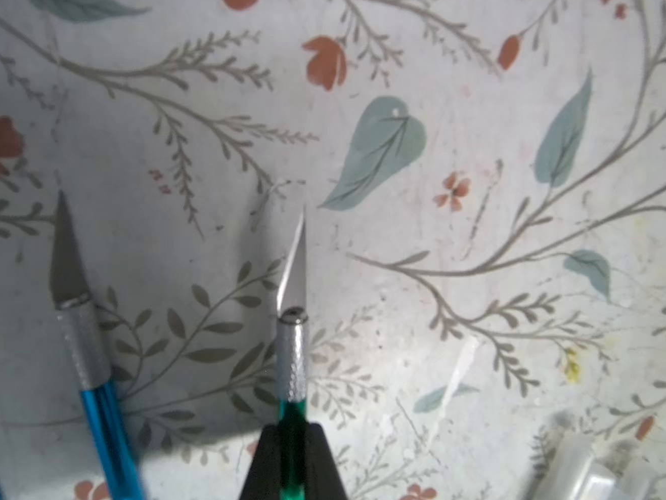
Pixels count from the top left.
[INFO] the counter at pixel [487, 102] camera distance (millimeters): 101
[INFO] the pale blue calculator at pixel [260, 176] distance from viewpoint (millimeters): No pale blue calculator in this image
